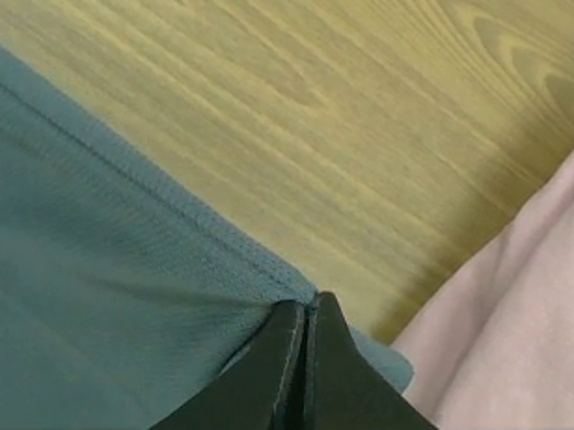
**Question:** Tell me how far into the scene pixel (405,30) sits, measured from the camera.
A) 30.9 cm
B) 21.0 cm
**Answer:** A)

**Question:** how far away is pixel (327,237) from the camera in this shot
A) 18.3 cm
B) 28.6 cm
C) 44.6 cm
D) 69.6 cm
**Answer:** B)

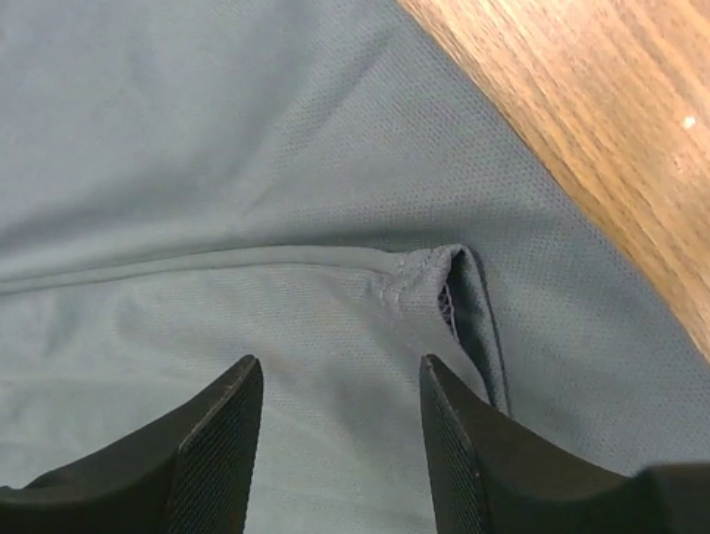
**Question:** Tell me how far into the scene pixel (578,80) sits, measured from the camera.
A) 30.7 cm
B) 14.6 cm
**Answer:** B)

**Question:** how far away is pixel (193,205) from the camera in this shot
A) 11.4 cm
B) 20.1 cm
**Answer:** B)

